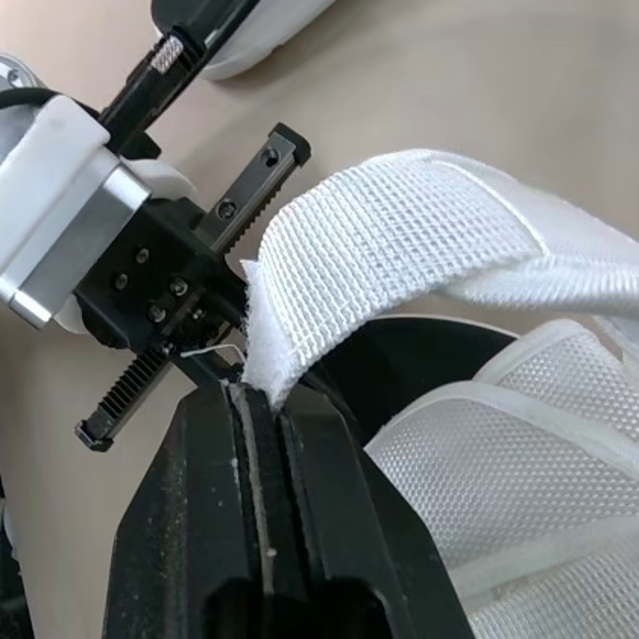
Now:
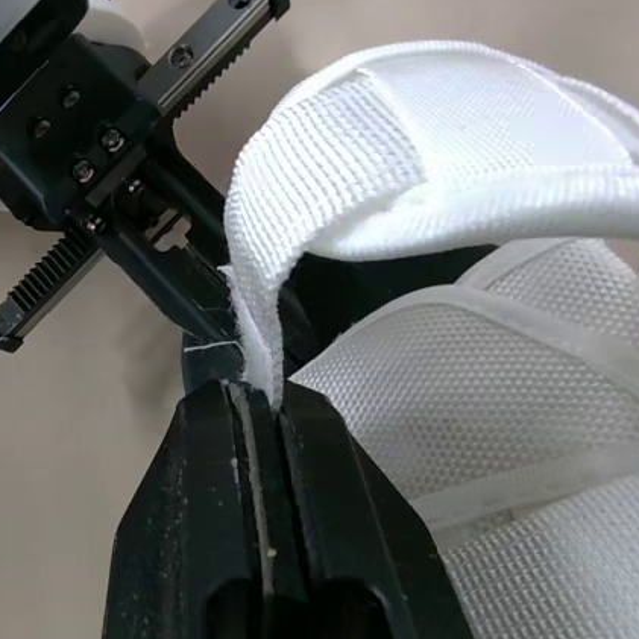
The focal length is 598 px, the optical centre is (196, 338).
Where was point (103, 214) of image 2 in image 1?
[174, 340]
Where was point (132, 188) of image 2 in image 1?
[196, 316]
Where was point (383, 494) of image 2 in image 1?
on the gripper
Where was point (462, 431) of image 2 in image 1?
[481, 520]
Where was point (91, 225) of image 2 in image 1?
[166, 349]
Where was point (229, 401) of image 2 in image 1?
on the gripper
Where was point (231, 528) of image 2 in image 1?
on the gripper
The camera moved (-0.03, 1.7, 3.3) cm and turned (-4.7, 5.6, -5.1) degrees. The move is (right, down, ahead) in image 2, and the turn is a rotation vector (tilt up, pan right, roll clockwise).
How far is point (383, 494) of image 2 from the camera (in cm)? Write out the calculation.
Match in image 1: it moves with the camera, so can't triangulate
Depth ≈ 6.5 cm
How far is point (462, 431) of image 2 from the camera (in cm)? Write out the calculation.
Match in image 1: (481, 520)
Lens distortion: small
Corrected for the turn = (481, 520) rotated by (4.7, -5.6, 5.1) degrees = (393, 482)
Disparity in x = 393 - 462 = -69 px
Pixels from centre = 393 - 196 = 197 px
Depth = (focal length · move right - pixels from centre · move ahead) / disparity = (598 · (-0.03) - 197 · 3.3) / (-69) = (-17.94 - 650.1) / (-69) = -668.04 / (-69) = 9.7 cm
